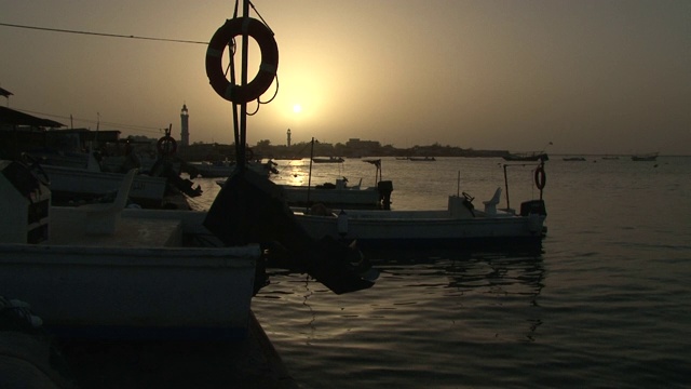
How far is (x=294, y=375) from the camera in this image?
786 centimetres

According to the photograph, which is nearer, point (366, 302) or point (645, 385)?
point (645, 385)

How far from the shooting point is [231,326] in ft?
19.8

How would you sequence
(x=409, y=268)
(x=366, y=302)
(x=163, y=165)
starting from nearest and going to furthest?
1. (x=366, y=302)
2. (x=409, y=268)
3. (x=163, y=165)

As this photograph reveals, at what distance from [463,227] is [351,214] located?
377cm

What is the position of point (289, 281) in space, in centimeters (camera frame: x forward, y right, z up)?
(1434, -131, -205)

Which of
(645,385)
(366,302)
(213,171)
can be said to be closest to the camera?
(645,385)

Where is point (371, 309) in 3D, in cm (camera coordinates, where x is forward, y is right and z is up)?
(1177, 51, -223)

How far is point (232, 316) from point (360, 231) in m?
13.1

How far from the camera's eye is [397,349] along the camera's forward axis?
9172 millimetres

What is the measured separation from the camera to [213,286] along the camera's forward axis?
19.1 ft

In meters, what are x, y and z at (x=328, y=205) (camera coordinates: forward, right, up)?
(33.12, -0.91, -0.62)

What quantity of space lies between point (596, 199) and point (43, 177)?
1859 inches

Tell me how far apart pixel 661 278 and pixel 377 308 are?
8.82 m

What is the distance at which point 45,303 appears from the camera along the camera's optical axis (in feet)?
18.5

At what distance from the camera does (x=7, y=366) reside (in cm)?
341

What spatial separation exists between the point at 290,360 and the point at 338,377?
2.98 ft

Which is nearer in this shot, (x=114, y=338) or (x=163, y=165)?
(x=114, y=338)

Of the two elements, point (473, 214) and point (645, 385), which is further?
point (473, 214)

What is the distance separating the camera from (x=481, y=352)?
9172 mm

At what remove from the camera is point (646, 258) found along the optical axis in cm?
1959

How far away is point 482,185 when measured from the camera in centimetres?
7319

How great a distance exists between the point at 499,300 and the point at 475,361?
4.72m
